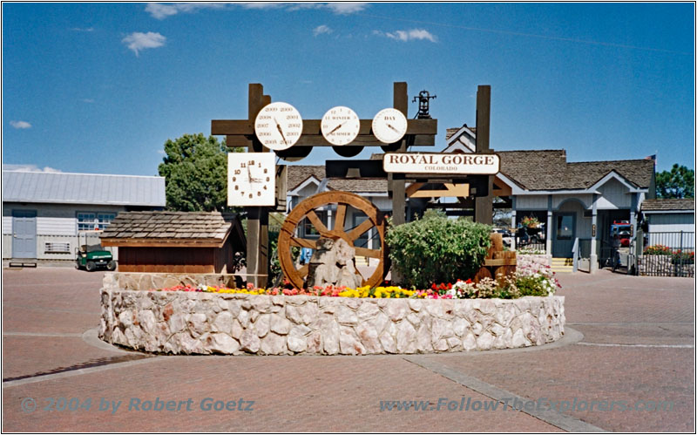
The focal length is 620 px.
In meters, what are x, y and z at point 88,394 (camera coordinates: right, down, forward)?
(-2.82, 1.92, 6.70)

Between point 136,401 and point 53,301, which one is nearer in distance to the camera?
point 136,401

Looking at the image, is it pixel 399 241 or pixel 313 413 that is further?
pixel 399 241

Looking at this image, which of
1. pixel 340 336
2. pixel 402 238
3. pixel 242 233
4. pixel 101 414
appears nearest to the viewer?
pixel 101 414

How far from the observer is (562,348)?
9398mm

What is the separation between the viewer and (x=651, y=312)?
1415 centimetres

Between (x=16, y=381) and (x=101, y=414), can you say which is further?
(x=16, y=381)

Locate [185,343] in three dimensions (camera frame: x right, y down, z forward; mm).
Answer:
(-2426, 1863, 9180)

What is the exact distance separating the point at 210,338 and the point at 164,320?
802mm

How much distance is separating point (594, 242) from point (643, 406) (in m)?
23.2

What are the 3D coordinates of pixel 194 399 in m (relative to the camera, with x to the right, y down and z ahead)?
(-1.61, 1.90, 6.46)

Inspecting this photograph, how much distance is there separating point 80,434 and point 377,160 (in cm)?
791

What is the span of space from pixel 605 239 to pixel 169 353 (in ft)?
94.4

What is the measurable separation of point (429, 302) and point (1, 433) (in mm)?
5676

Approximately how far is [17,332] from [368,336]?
6.43 m

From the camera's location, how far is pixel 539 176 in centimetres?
3103

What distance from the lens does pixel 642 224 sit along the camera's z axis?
30.7 m

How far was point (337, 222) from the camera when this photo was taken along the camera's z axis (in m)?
13.0

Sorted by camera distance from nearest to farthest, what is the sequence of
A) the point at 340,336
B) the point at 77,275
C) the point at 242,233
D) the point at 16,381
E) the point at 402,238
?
the point at 16,381 → the point at 340,336 → the point at 402,238 → the point at 242,233 → the point at 77,275

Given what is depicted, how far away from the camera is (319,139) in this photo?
39.0 feet

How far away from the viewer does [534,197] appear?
30.3m

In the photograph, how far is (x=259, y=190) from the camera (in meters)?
12.0

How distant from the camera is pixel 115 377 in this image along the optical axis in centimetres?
757
